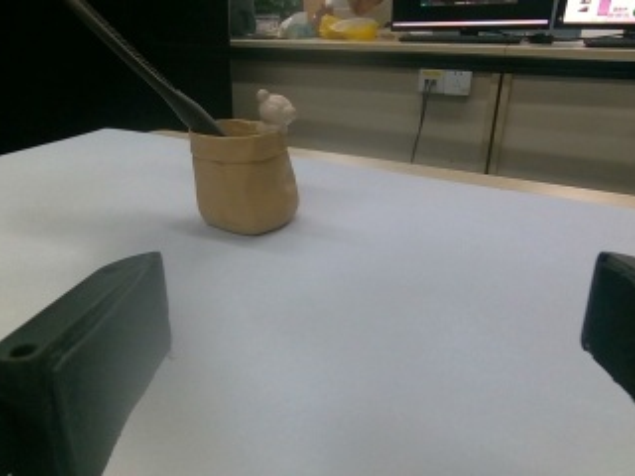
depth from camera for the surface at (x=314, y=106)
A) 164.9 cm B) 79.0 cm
A) 164.9 cm
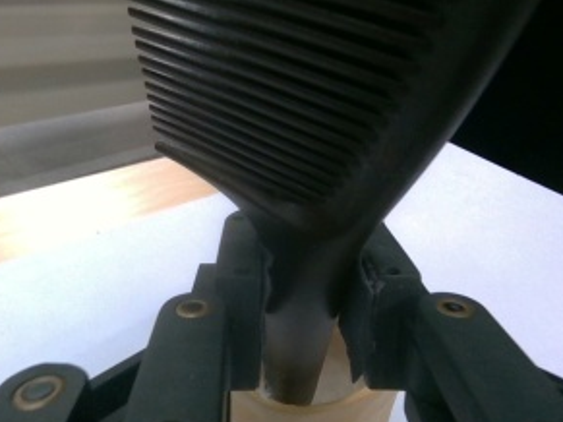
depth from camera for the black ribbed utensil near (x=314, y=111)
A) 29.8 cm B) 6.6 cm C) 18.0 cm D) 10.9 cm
B) 6.6 cm
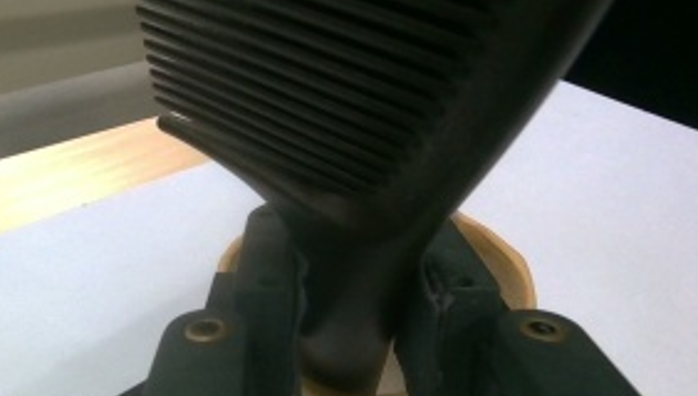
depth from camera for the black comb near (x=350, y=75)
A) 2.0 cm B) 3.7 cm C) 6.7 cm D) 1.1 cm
C) 6.7 cm
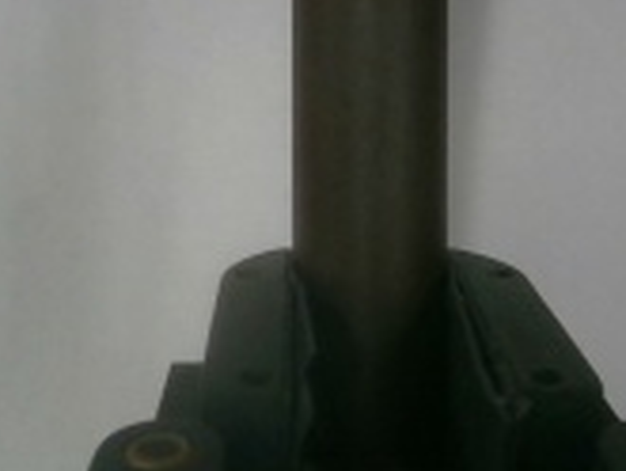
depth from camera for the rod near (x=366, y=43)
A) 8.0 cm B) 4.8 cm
A) 8.0 cm
